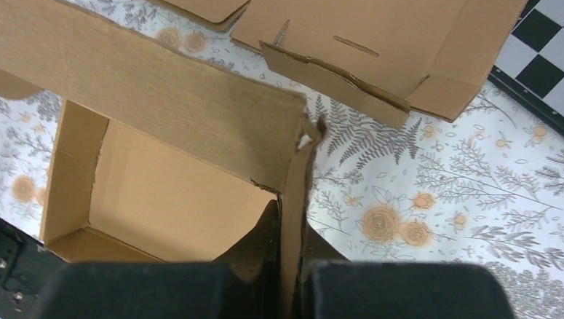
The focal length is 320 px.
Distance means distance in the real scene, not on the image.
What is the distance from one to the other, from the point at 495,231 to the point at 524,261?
1.65 inches

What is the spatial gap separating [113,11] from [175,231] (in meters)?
0.33

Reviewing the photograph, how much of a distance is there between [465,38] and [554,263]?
10.35 inches

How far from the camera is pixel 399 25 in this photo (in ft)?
1.22

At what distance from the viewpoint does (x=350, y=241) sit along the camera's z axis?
372 millimetres

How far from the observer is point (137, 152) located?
0.38m

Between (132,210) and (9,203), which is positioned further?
(9,203)

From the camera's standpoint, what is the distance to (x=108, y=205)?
401mm

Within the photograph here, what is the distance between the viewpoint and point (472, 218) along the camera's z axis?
35.0 centimetres

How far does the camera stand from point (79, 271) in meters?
0.03

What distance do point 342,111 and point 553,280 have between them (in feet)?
0.97

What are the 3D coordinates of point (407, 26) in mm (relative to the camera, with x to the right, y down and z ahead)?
(148, -156, 370)

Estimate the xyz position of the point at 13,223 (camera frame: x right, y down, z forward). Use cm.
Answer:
(-39.4, 9.3, 45.8)

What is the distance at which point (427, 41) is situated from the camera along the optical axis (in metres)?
0.36

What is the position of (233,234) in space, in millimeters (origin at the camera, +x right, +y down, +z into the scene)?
(-58, 91, 378)

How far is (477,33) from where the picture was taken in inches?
13.28

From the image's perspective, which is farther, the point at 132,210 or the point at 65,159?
the point at 132,210

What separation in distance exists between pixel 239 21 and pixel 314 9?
94 millimetres

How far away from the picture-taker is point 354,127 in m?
0.38

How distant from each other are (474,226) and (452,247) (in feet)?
0.11
